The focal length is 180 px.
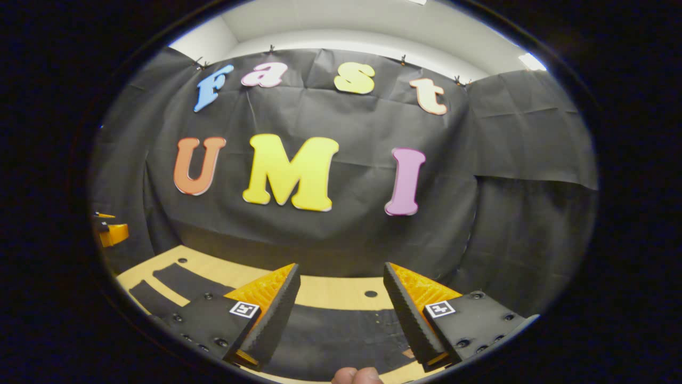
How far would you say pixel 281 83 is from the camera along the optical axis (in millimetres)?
617

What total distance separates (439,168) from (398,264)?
0.551m

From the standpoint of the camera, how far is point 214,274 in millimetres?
499

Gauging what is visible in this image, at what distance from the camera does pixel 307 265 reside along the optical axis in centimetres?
68.6

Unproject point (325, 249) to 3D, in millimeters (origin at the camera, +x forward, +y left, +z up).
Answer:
(679, 69, -251)

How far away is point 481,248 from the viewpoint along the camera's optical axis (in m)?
0.617

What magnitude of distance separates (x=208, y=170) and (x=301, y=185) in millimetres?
450

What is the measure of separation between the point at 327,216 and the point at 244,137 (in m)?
0.524

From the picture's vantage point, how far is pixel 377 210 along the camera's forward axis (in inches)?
26.77

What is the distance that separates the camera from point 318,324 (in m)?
0.366

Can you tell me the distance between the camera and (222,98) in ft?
1.819

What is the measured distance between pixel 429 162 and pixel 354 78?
60.6cm

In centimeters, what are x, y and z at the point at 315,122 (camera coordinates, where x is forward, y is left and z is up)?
(64.9, 10.9, 34.7)

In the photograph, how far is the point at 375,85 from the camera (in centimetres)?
69.4

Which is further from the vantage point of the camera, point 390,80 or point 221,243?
point 390,80

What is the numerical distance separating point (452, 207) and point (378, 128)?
1.811 feet

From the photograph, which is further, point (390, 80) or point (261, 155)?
point (390, 80)

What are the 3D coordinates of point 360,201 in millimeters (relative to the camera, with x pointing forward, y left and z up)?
(668, -73, -22)

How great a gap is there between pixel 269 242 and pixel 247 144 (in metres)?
0.481

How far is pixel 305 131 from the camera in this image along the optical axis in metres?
0.642
